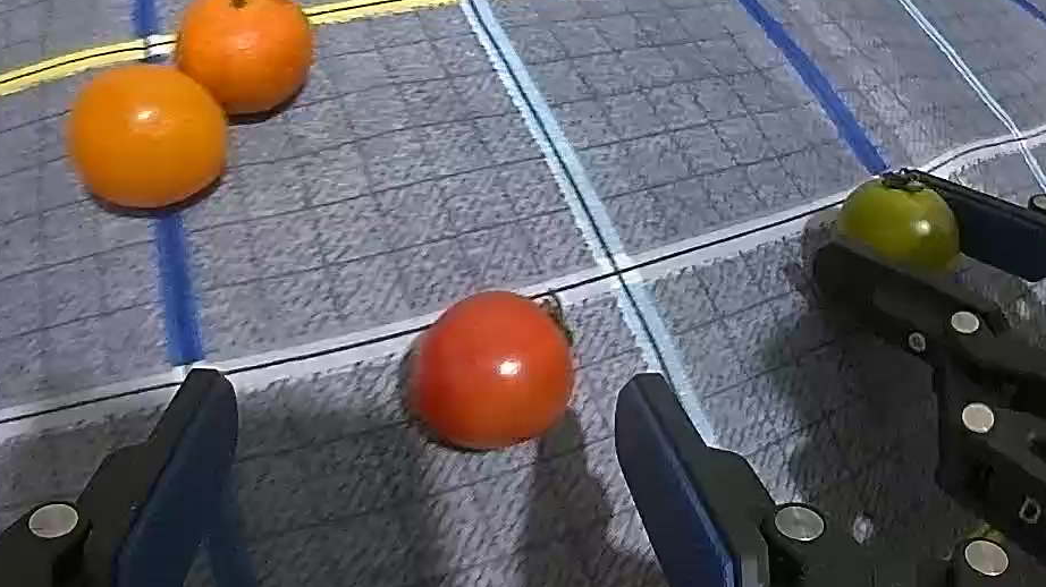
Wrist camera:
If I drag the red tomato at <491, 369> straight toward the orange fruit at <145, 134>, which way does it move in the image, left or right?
left

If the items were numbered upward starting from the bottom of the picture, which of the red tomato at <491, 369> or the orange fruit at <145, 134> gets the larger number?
the orange fruit

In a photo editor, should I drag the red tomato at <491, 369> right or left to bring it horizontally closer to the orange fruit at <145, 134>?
left

